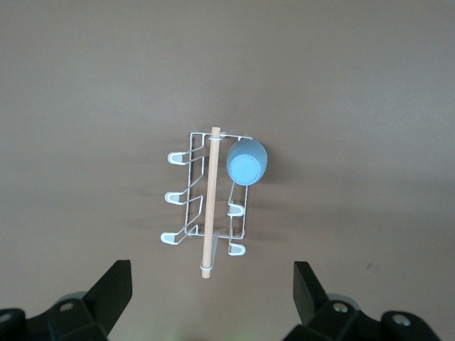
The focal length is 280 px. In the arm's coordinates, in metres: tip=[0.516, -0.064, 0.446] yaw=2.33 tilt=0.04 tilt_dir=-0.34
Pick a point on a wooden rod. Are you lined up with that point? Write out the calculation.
Wooden rod: pixel (210, 198)
Spot straight below the gripper: (233, 180)
Gap right in the picture: about -0.031 m
Gap up in the picture: about -0.006 m
Picture right, in the arm's axes = (cos(yaw), sin(yaw)) = (cos(2.33), sin(2.33)) = (-0.688, 0.725)
Picture up, in the arm's axes = (-sin(yaw), cos(yaw)) = (-0.725, -0.688)
Move = gap right * picture right + gap up * picture up = -0.031 * (-0.688, 0.725) + (-0.006) * (-0.725, -0.688) = (0.026, -0.018) m
Target = tip + move = (0.516, -0.064) + (0.026, -0.018) = (0.542, -0.082) m
Distance to move = sqrt(0.026^2 + (-0.018)^2) = 0.032 m
Lined up (within 0.02 m)? 0.032 >= 0.02, so no
